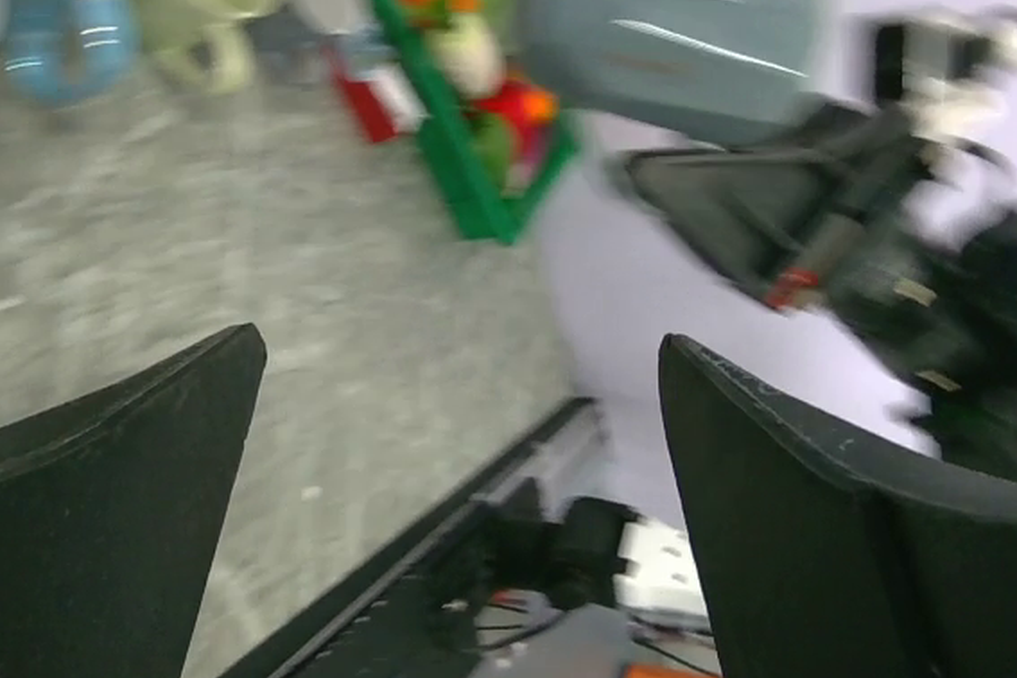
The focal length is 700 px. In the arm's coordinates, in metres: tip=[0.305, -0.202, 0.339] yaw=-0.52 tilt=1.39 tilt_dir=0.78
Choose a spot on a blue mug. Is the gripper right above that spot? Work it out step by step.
Blue mug: at (63, 13)
Spot straight below the gripper: left of the image
Gap right in the image ~ -0.012 m (measured in the arm's xy plane; from this camera angle, the point appears right of the landing spot)
Gap up in the image ~ 0.188 m
Image right, in the arm's axes = (cos(yaw), sin(yaw)) = (cos(-0.52), sin(-0.52)) = (0.868, -0.497)
Image up, in the arm's axes = (-sin(yaw), cos(yaw)) = (0.497, 0.868)
Move = gap right * image right + gap up * image up = -0.012 * (0.868, -0.497) + 0.188 * (0.497, 0.868) = (0.083, 0.169) m
Target = tip + move = (0.305, -0.202) + (0.083, 0.169) = (0.388, -0.033) m
Distance to move = sqrt(0.083**2 + 0.169**2) = 0.188 m
Lined up (within 0.02 m)? 0.188 >= 0.02, so no
